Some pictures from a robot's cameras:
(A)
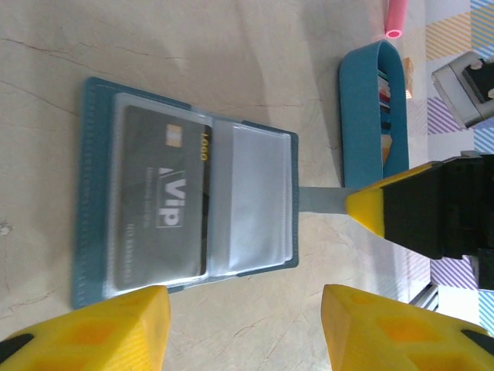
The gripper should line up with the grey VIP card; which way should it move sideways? left
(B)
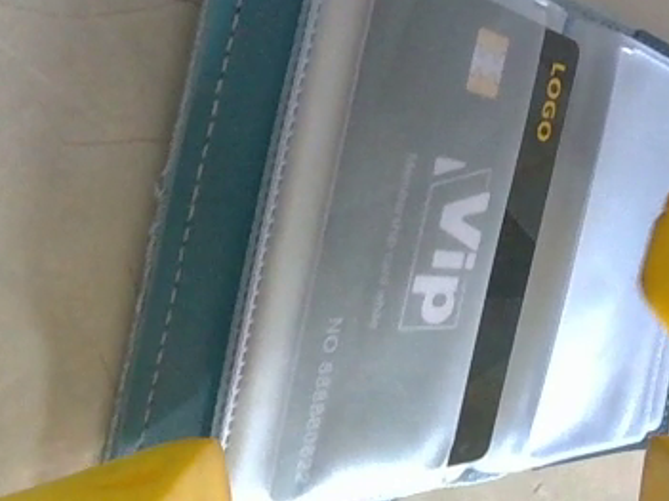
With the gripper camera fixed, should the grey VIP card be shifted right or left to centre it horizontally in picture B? left
